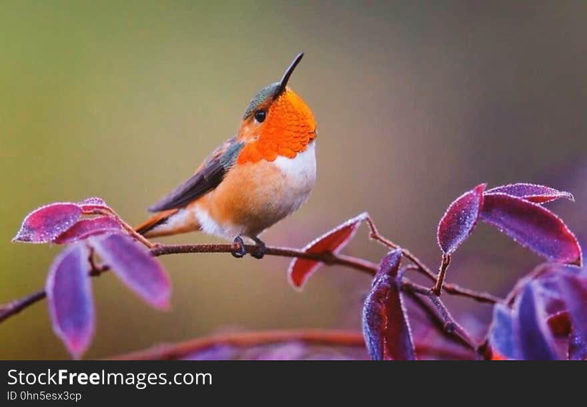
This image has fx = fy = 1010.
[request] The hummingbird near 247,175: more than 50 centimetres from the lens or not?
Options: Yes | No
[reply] No
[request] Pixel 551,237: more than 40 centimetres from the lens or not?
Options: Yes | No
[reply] No
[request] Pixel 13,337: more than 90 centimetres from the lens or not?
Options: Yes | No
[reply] No
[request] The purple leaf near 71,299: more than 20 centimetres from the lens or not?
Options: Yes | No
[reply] Yes
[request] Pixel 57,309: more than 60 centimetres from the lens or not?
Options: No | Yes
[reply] No
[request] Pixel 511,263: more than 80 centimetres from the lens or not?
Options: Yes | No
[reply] No
